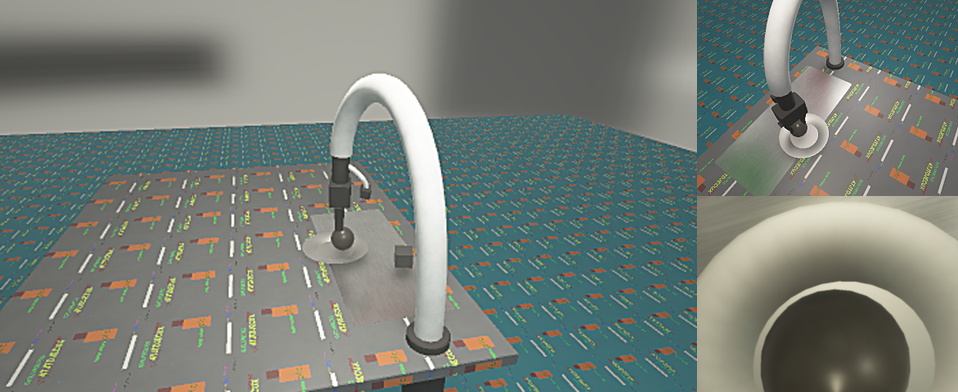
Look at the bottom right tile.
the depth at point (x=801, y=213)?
The camera sees point (x=801, y=213) at a depth of 149 mm.

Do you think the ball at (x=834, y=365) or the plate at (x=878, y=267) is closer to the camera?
In the comparison between the ball at (x=834, y=365) and the plate at (x=878, y=267), the closer to the camera is the ball.

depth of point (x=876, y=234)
Seen from the camera, point (x=876, y=234) lies at a depth of 152 mm.

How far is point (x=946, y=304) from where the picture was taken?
The camera is separated from point (x=946, y=304) by 160 mm.

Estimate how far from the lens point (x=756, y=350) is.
The camera is separated from point (x=756, y=350) by 174 mm.

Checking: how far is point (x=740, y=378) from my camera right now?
The depth of point (x=740, y=378) is 175 mm.

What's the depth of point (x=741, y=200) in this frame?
The camera is separated from point (x=741, y=200) by 163 mm.

